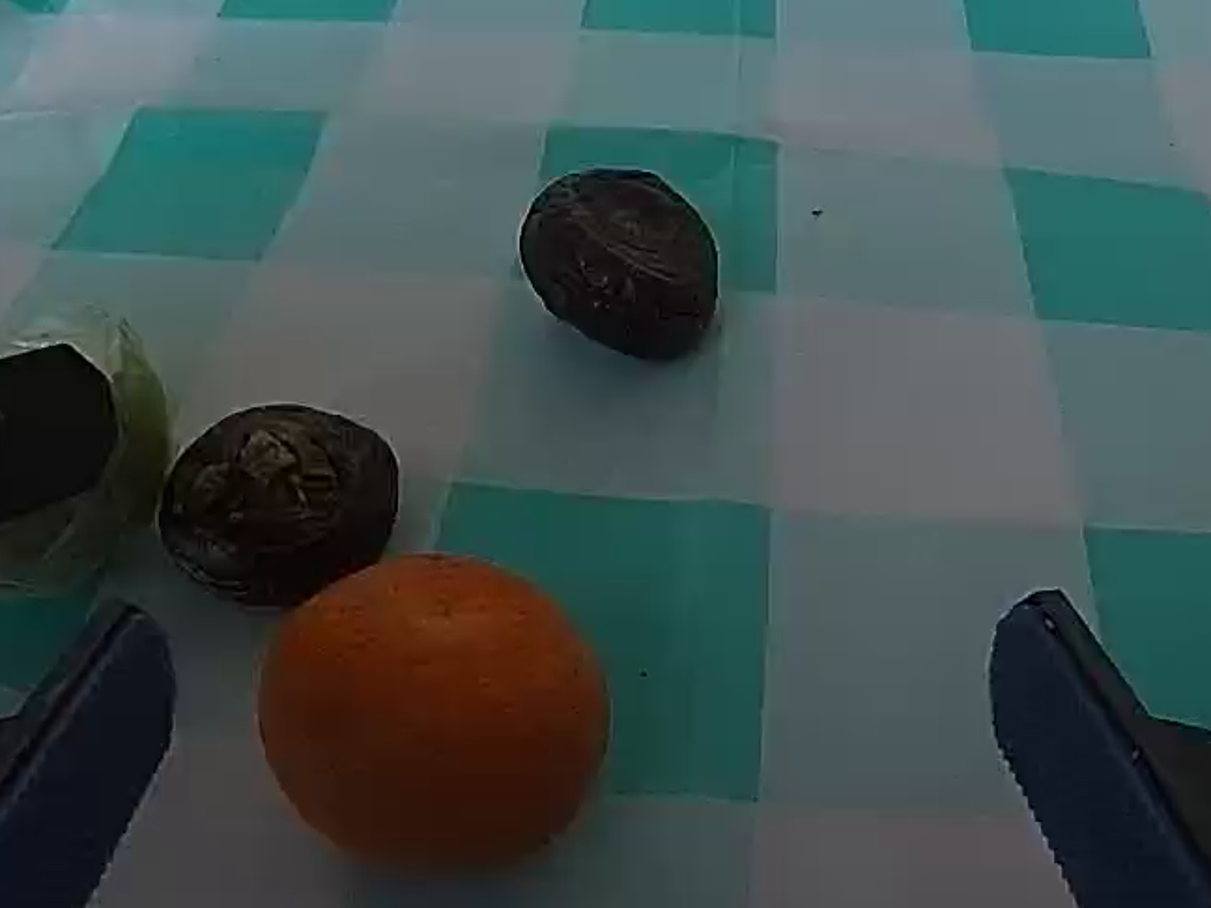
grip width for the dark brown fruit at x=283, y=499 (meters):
0.038
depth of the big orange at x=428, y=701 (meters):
0.130
